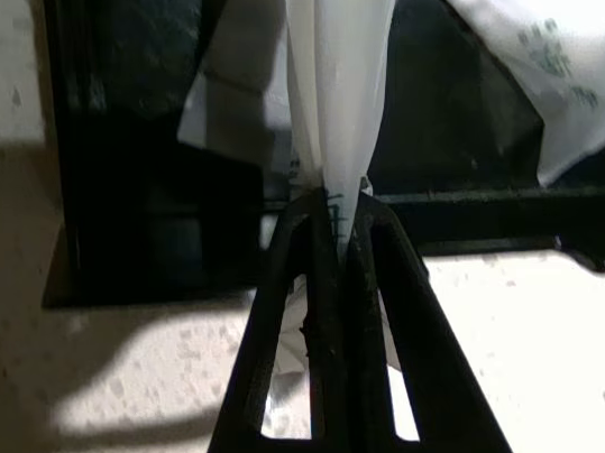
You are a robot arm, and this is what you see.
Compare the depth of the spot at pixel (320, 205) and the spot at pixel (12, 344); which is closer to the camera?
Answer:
spot at pixel (320, 205)
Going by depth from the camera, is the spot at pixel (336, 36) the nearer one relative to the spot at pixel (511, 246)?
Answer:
Yes
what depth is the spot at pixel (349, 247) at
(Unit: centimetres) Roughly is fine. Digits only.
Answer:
12
